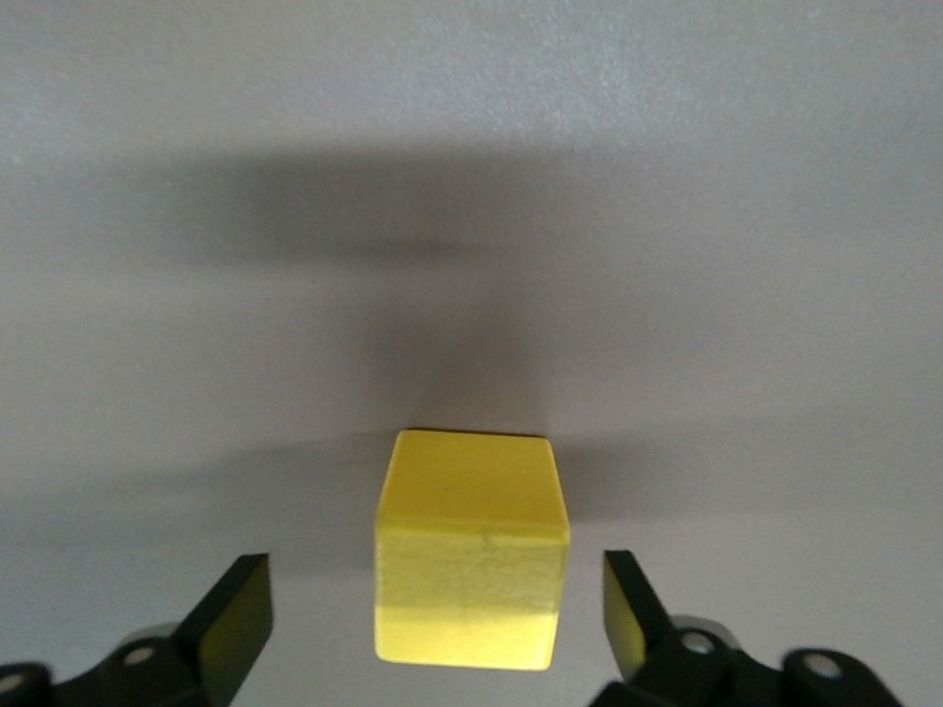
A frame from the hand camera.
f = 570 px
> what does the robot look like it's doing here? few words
Lining up to grasp a block
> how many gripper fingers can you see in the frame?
There are two gripper fingers visible.
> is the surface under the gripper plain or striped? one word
Plain
